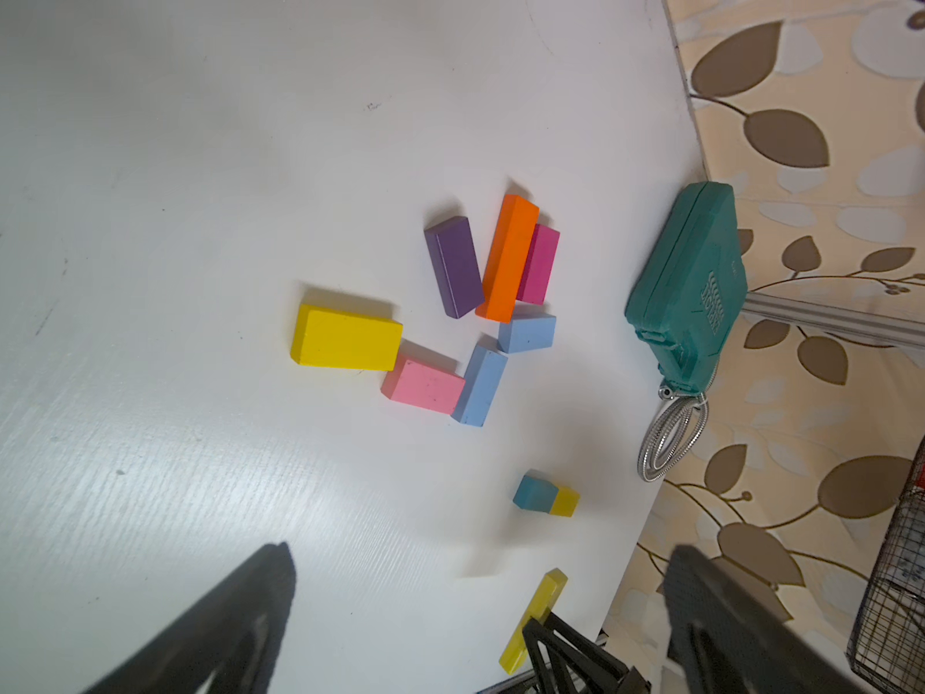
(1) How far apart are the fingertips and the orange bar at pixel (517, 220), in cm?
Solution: 24.0 cm.
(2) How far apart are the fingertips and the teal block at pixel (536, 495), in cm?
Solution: 34.2 cm.
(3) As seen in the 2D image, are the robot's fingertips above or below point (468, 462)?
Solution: Below.
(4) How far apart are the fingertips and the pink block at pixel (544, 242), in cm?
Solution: 26.2 cm.
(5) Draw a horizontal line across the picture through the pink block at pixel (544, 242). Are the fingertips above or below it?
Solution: Below.
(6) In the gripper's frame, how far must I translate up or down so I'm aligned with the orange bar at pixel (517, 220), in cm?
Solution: 3.5 cm up.
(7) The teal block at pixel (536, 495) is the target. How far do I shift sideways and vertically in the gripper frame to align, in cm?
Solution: 6.1 cm right / 23.5 cm down.
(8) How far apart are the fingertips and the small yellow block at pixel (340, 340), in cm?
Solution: 15.8 cm.
